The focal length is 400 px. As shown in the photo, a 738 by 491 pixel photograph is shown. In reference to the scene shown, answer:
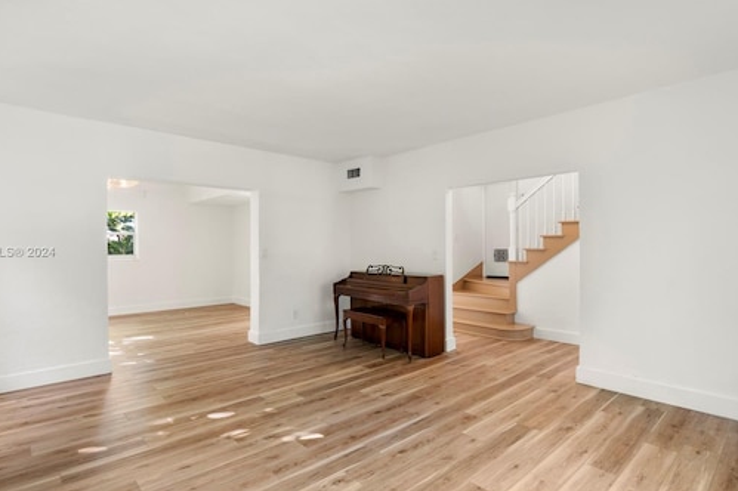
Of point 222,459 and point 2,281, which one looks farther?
point 2,281

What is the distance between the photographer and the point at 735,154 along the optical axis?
3.13m

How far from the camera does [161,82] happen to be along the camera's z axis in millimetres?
2898

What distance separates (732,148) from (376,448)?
11.0 feet

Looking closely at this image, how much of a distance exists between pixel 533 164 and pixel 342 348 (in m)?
3.00

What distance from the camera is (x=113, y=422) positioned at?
2.76 meters

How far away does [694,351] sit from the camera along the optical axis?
129 inches

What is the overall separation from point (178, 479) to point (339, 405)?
4.44 ft

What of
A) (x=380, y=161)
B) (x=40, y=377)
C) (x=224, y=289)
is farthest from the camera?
(x=224, y=289)

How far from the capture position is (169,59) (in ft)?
8.37

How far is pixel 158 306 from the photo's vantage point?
302 inches

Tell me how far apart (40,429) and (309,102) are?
10.5ft

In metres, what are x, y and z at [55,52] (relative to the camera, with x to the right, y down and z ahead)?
(-2.01, -1.23, 2.40)

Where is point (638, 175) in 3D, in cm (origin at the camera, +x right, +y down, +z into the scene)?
(225, -59, 354)

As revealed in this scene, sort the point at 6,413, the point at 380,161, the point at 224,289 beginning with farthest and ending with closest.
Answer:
the point at 224,289 > the point at 380,161 > the point at 6,413

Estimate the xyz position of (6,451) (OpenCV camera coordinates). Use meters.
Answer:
(-2.30, 1.31, 2.31)

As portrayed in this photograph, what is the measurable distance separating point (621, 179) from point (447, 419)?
2.53m

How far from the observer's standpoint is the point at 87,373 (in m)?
3.67

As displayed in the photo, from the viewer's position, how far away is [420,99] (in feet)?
11.2

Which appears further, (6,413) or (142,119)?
(142,119)

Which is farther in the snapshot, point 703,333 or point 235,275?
point 235,275

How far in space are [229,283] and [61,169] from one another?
5.43 m

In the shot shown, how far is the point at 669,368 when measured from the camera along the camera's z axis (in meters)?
3.40
